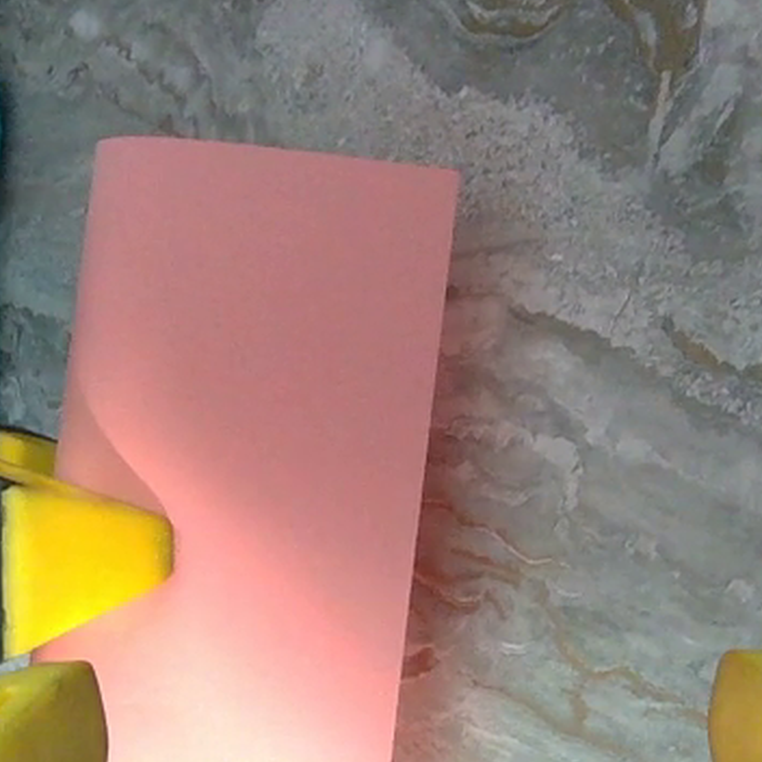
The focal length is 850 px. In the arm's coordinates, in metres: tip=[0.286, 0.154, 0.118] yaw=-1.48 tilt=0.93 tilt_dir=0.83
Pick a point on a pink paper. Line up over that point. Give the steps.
Pink paper: at (254, 353)
Going straight down, the gripper lands at: (754, 623)
Error right in the picture ≈ -0.085 m
Error up in the picture ≈ 0.060 m
Picture right, in the arm's axes = (cos(yaw), sin(yaw)) = (cos(-1.48), sin(-1.48)) = (0.091, -0.996)
Picture up, in the arm's axes = (-sin(yaw), cos(yaw)) = (0.996, 0.091)
Move = error right * picture right + error up * picture up = -0.085 * (0.091, -0.996) + 0.060 * (0.996, 0.091) = (0.052, 0.090) m
Goal = tip + move = (0.286, 0.154) + (0.052, 0.090) = (0.338, 0.244) m
Distance to move = sqrt(0.052^2 + 0.090^2) = 0.104 m
Already lined up (within 0.02 m)? 0.104 >= 0.02, so no
